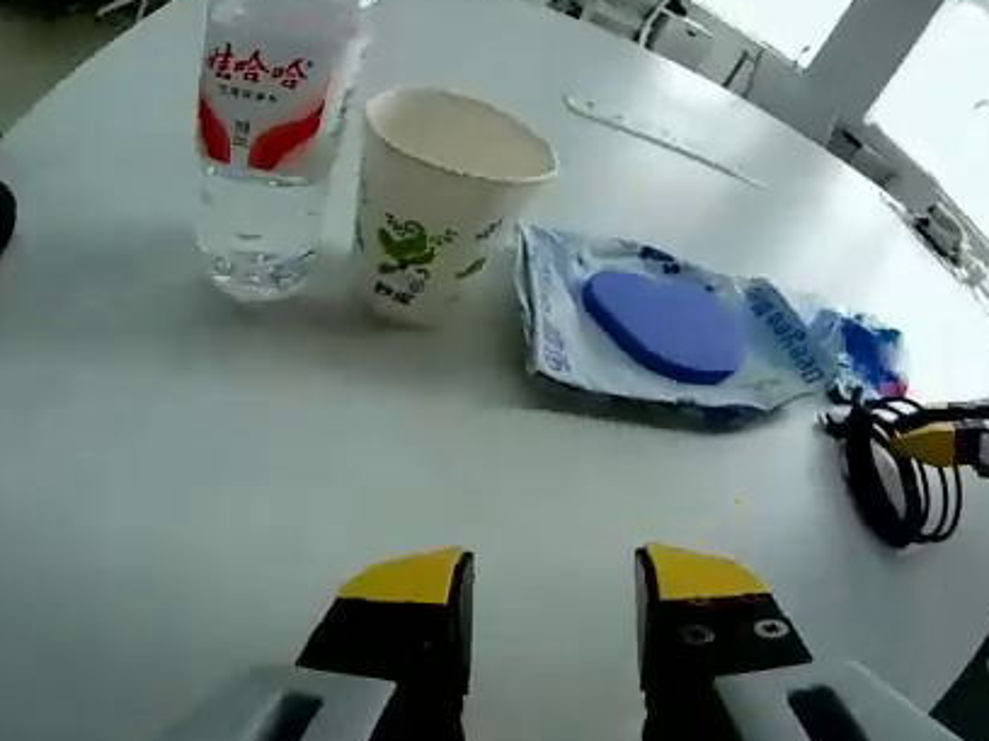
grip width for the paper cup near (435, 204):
6.0 centimeters
